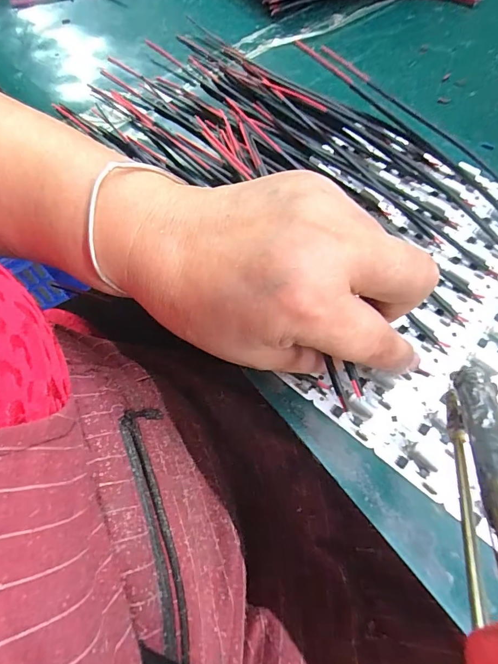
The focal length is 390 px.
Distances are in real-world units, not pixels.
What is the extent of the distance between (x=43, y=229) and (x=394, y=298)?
0.526 ft

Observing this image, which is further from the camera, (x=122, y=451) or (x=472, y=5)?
(x=472, y=5)

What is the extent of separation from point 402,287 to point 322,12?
0.347m

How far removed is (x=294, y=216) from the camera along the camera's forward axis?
0.144 meters

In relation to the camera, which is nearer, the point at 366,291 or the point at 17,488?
the point at 17,488

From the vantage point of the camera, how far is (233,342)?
0.536ft

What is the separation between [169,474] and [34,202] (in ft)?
0.529

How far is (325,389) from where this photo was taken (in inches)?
8.05

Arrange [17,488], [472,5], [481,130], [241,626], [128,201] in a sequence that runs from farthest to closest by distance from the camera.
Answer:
[472,5] > [481,130] > [241,626] > [128,201] > [17,488]

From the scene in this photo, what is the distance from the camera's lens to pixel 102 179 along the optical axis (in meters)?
0.173

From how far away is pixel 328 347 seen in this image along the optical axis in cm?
15.5

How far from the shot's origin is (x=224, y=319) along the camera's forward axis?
0.155 metres

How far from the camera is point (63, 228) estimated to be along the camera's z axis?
176mm

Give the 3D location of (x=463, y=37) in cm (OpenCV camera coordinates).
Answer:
(18.1, -25.0, 33.8)

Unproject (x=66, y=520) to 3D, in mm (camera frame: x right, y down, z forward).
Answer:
(-63, 64, 134)

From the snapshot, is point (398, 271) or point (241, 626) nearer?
point (398, 271)

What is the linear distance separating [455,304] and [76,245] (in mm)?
202

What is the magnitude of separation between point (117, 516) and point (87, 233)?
13.0cm

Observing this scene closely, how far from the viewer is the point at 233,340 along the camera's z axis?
162mm

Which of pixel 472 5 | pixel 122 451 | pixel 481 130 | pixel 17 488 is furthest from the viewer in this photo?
pixel 472 5

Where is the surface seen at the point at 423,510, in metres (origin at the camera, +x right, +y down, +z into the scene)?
(0.076, 0.078, 0.181)

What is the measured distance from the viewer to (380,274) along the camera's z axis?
0.148 metres

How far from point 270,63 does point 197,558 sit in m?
0.374
